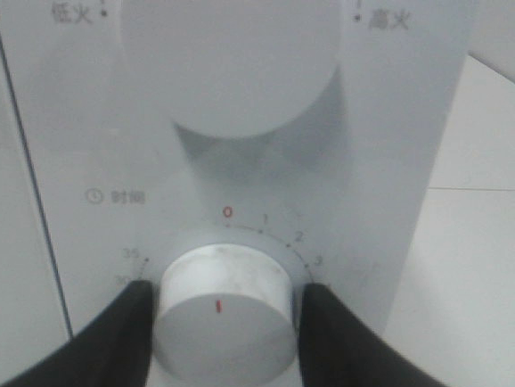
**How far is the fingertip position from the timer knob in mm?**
17 millimetres

